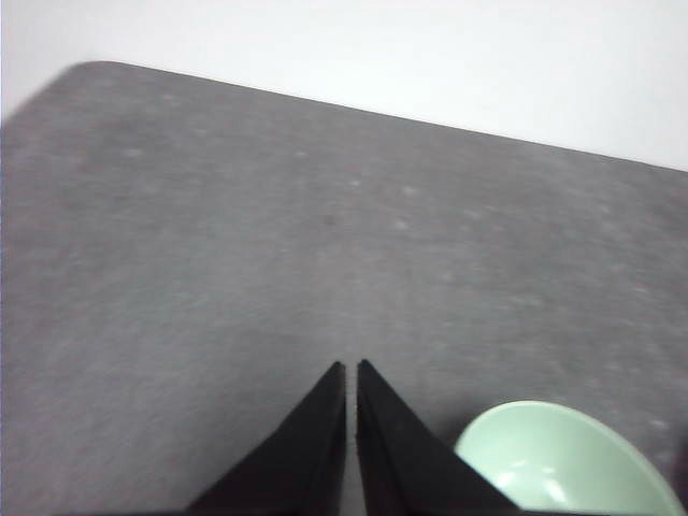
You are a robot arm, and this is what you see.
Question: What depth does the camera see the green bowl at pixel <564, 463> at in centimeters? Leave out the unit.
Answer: 32

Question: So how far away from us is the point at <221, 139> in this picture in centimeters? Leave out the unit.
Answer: 57

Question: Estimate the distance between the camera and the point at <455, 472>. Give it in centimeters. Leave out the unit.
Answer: 7

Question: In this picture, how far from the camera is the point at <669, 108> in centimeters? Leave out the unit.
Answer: 73

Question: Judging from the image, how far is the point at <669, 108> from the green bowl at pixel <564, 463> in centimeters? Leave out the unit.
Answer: 64

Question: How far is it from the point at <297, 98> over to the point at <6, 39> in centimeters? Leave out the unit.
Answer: 37

